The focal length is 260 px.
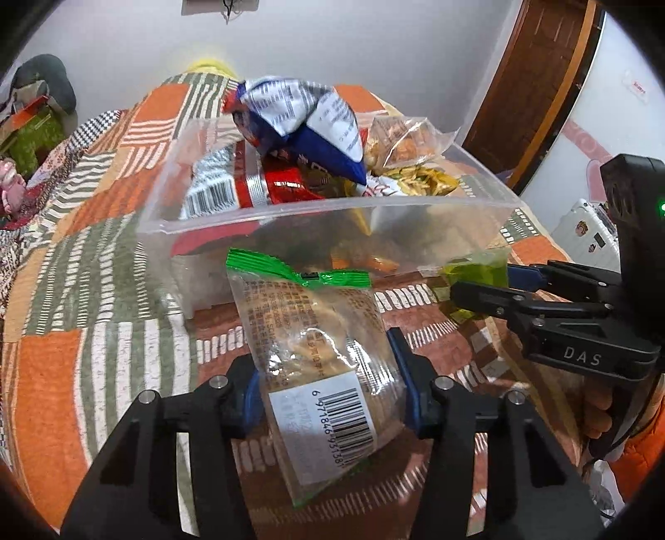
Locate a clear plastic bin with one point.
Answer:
(324, 212)

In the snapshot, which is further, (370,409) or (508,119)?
(508,119)

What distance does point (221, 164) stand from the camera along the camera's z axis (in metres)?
0.14

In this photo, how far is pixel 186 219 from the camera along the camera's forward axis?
0.315 feet

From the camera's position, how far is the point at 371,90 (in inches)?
56.63

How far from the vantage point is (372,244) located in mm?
147

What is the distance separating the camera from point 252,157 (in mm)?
135

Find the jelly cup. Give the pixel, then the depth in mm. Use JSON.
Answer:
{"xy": [478, 276], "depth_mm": 153}

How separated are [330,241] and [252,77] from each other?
5.054 ft

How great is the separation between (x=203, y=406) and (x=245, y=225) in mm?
75

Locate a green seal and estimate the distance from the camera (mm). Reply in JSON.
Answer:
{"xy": [343, 279], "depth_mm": 131}

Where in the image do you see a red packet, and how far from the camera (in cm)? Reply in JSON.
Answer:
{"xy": [287, 187], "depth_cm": 12.3}

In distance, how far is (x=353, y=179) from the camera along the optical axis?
0.13m

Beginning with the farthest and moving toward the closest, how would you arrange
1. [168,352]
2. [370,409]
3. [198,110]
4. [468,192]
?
[198,110]
[468,192]
[168,352]
[370,409]

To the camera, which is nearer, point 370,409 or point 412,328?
point 370,409

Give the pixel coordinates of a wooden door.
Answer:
(532, 83)

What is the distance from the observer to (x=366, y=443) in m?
0.07

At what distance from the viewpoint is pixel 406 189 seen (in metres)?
0.16

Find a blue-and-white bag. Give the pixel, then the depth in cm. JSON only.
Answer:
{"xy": [299, 121], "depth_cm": 11.6}

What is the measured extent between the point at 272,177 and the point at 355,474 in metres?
0.15

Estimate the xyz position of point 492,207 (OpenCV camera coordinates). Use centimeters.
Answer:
(11.2, -4.3, 15.0)

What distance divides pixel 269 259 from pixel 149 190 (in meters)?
0.22

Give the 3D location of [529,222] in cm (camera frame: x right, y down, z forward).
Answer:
(27.7, -6.6, 27.8)
